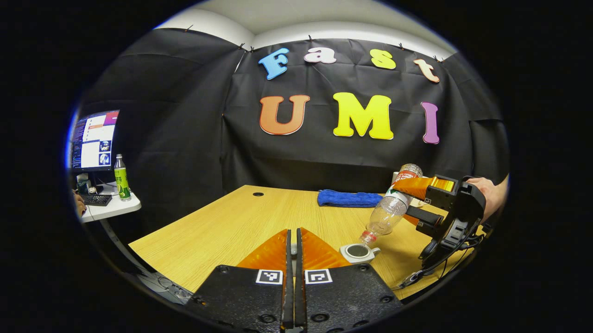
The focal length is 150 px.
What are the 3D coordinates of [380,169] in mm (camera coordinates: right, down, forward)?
(466, -2, 718)

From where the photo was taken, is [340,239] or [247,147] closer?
[340,239]

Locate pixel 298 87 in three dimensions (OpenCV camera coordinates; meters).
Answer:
(0.019, -0.603, 0.819)

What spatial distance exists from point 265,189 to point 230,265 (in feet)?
1.968

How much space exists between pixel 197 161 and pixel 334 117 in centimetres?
84.8

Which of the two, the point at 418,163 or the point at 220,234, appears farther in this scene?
the point at 418,163

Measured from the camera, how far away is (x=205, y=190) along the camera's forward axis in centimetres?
79.4

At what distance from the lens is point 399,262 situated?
200mm

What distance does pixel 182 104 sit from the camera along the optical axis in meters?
0.570

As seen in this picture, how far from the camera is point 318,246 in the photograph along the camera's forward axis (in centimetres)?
10.8

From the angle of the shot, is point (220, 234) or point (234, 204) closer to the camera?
point (220, 234)

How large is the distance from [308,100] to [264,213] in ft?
2.457

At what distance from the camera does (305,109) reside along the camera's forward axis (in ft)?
2.665

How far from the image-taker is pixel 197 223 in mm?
336

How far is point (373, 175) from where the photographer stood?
73.4 cm

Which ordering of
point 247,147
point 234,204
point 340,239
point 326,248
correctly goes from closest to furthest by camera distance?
point 326,248 → point 340,239 → point 234,204 → point 247,147

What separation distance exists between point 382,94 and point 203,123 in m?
1.115

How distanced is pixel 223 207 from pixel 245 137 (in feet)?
1.806

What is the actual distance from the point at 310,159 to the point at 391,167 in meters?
0.465

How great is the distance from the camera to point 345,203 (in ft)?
1.902

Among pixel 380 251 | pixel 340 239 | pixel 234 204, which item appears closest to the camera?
pixel 380 251

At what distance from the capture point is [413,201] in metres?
0.481

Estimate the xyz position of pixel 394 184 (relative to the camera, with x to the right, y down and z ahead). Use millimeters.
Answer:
(184, 32, 231)
